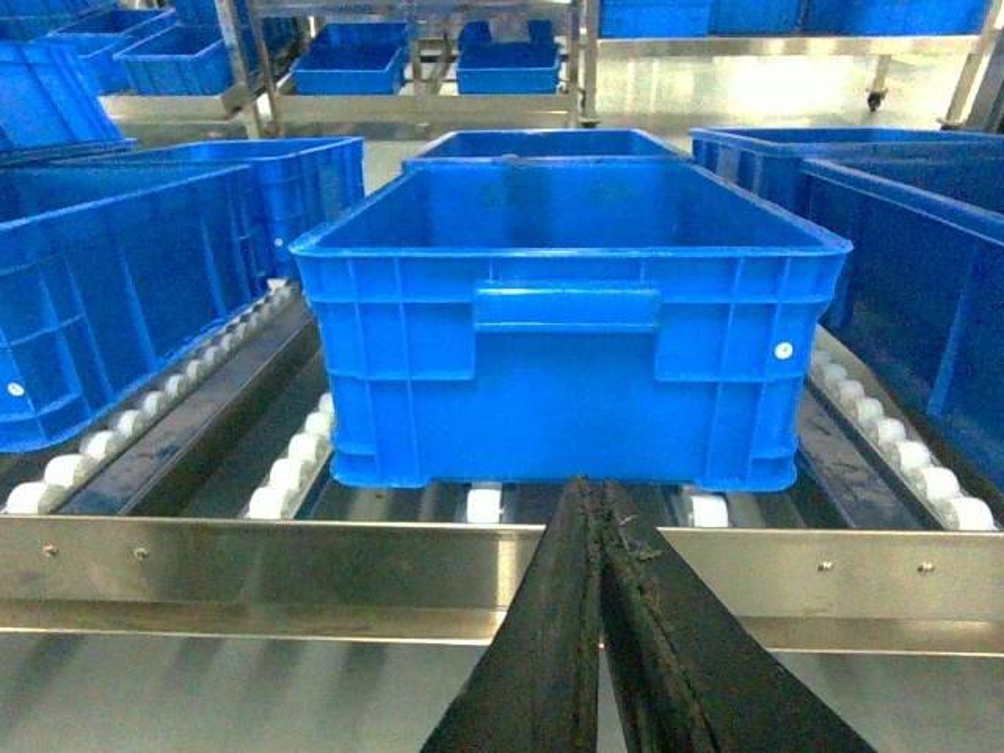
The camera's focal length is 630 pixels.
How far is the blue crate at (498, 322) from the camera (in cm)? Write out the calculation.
Real size ~ 29.2 cm
Endpoints: (318, 321), (814, 325)
Size in the image = sqrt((814 - 318)**2 + (325 - 321)**2) = 496 px
Depth = focal length * real size / size in the image = 630 * 29.2 / 496 = 37.1 cm
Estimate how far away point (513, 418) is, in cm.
39.9
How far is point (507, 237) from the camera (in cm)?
76.8
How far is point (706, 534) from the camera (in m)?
0.356
